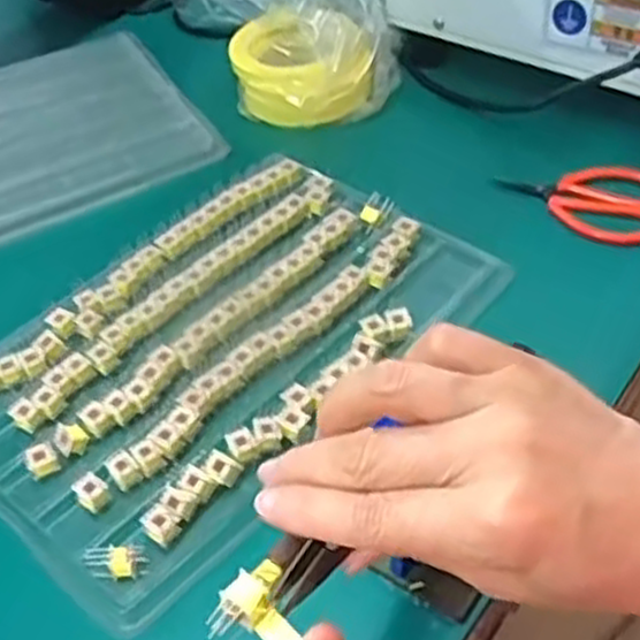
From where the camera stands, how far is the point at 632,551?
0.260m

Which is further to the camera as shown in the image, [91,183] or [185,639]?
[91,183]

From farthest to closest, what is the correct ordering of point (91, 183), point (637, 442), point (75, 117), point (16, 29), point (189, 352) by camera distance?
1. point (16, 29)
2. point (75, 117)
3. point (91, 183)
4. point (189, 352)
5. point (637, 442)

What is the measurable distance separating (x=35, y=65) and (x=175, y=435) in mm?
452

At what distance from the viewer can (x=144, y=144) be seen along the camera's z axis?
2.228 ft

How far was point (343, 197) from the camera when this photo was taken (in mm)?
624

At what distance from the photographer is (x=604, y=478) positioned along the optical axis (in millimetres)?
269

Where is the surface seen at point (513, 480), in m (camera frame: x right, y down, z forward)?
(0.056, 0.047, 0.255)

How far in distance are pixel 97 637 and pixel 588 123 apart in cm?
49.0

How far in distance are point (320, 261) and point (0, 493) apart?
243 millimetres

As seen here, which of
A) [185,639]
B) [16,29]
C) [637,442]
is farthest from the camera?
[16,29]

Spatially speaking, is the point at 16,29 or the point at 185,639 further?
the point at 16,29

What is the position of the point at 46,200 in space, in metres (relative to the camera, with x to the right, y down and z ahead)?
(-0.200, -0.087, 0.638)

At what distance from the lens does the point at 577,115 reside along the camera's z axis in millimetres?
660

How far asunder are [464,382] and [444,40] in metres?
0.485

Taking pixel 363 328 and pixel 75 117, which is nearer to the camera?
pixel 363 328

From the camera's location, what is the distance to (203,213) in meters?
0.602

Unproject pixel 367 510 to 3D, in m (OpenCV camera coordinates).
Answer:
(0.015, 0.060, 0.275)

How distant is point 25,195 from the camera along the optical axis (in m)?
0.645

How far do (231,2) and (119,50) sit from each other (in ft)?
0.357

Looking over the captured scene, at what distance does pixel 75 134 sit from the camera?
0.700 meters

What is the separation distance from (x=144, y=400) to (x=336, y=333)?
0.405 ft

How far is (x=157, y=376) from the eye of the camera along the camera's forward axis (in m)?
0.506
